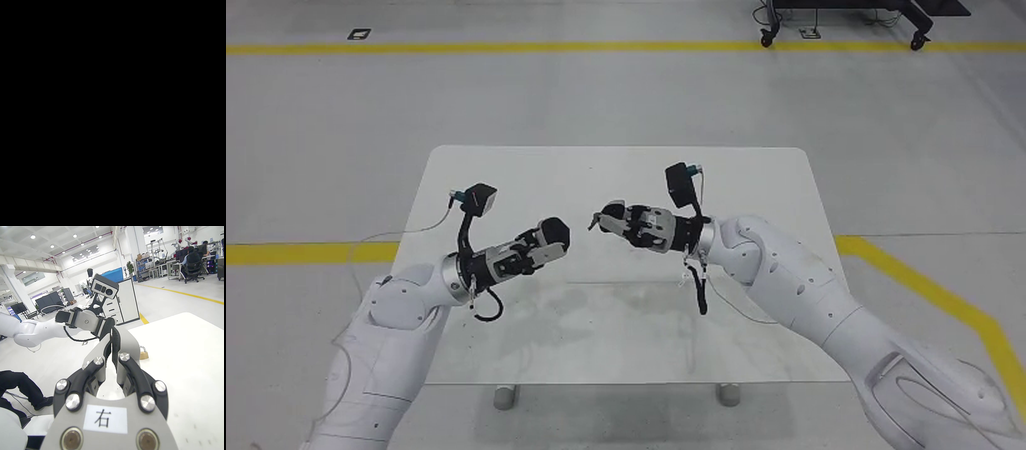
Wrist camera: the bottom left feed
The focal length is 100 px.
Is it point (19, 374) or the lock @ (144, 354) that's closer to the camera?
the lock @ (144, 354)
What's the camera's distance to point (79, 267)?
5.83 m
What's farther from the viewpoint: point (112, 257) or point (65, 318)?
point (112, 257)
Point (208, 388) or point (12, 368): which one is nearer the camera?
point (208, 388)
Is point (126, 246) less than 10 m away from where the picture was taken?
yes
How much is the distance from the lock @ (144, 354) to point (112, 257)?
7.48 m
